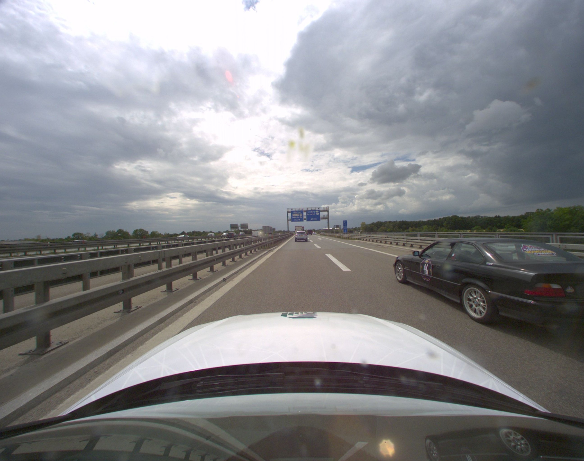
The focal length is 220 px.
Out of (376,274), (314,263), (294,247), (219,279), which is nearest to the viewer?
(219,279)

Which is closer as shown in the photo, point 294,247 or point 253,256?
point 253,256

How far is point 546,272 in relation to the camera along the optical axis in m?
2.66

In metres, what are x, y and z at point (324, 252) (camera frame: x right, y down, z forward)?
(1.91, 1.58, 14.93)

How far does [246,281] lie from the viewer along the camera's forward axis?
665 centimetres

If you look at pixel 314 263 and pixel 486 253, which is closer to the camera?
pixel 486 253

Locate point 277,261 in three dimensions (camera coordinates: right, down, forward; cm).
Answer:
(-93, 160, 1083)

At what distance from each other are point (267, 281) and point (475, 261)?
5.08 m

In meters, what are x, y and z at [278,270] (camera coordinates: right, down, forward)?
(-0.68, 1.58, 8.44)

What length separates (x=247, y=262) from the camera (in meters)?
10.3

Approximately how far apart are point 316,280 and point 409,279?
2.51m

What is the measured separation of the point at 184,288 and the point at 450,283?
6.02m

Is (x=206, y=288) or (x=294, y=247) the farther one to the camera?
(x=294, y=247)

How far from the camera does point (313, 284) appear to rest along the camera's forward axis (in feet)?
20.2

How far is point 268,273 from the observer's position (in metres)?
7.93

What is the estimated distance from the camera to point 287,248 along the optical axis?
62.8ft

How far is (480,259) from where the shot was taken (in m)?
3.57

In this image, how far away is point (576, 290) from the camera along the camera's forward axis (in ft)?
7.66

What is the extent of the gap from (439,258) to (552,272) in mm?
1982

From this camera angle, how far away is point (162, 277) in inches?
182

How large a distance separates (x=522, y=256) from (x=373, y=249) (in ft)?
42.5

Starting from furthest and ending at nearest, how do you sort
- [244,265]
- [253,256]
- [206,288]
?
[253,256]
[244,265]
[206,288]

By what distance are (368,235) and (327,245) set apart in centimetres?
819
